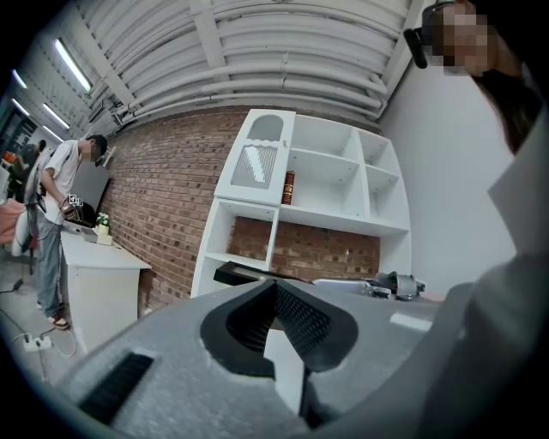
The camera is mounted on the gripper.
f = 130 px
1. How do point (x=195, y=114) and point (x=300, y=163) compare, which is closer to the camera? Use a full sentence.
In the comparison between point (x=195, y=114) and point (x=300, y=163), the closer to the camera is point (x=300, y=163).
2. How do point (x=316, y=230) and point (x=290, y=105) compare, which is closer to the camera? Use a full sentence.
In the comparison between point (x=316, y=230) and point (x=290, y=105), the closer to the camera is point (x=316, y=230).
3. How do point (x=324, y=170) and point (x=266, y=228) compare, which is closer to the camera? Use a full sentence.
In the comparison between point (x=324, y=170) and point (x=266, y=228), the closer to the camera is point (x=324, y=170).
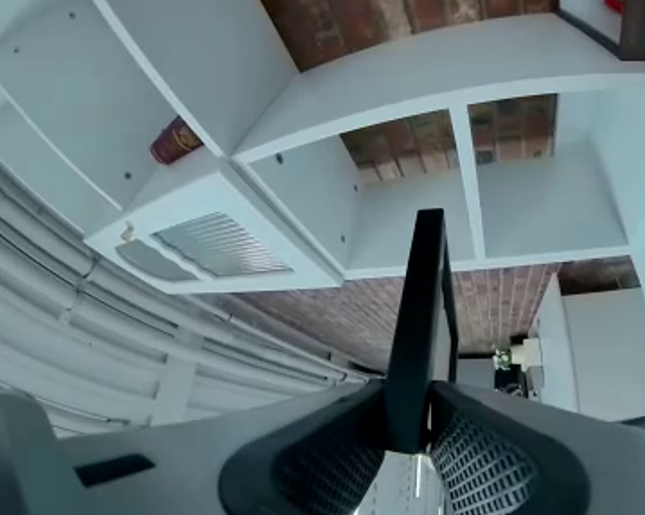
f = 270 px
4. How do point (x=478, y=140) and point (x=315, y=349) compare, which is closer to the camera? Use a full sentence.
In the comparison between point (x=478, y=140) and point (x=315, y=349), the closer to the camera is point (x=478, y=140).
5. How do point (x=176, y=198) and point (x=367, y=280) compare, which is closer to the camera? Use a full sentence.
In the comparison between point (x=176, y=198) and point (x=367, y=280), the closer to the camera is point (x=176, y=198).
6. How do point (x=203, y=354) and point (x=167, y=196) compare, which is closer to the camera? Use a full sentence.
In the comparison between point (x=203, y=354) and point (x=167, y=196), the closer to the camera is point (x=167, y=196).
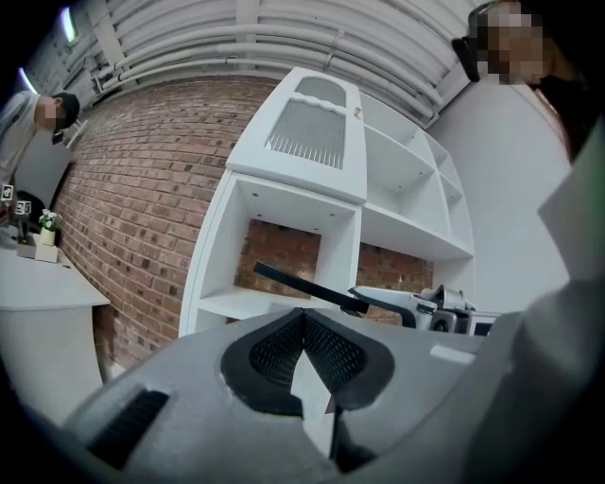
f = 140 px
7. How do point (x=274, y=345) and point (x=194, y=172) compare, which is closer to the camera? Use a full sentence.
In the comparison between point (x=274, y=345) and point (x=194, y=172), the closer to the camera is point (x=274, y=345).
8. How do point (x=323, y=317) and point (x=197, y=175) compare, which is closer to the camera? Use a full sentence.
In the comparison between point (x=323, y=317) and point (x=197, y=175), the closer to the camera is point (x=323, y=317).
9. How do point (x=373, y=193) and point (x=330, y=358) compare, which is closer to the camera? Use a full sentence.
In the comparison between point (x=373, y=193) and point (x=330, y=358), the closer to the camera is point (x=330, y=358).
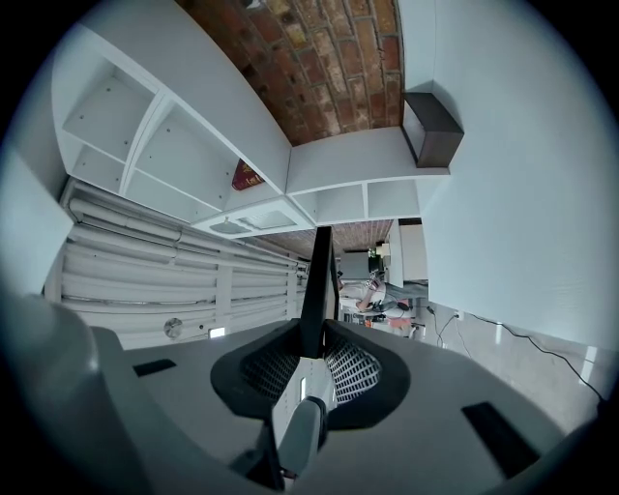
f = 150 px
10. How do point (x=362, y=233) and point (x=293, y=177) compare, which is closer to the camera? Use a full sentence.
In the comparison between point (x=362, y=233) and point (x=293, y=177), the closer to the camera is point (x=293, y=177).
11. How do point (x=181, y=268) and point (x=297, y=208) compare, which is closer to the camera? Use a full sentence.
In the comparison between point (x=181, y=268) and point (x=297, y=208), the closer to the camera is point (x=297, y=208).
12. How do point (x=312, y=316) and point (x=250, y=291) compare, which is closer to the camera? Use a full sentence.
In the comparison between point (x=312, y=316) and point (x=250, y=291), the closer to the camera is point (x=312, y=316).
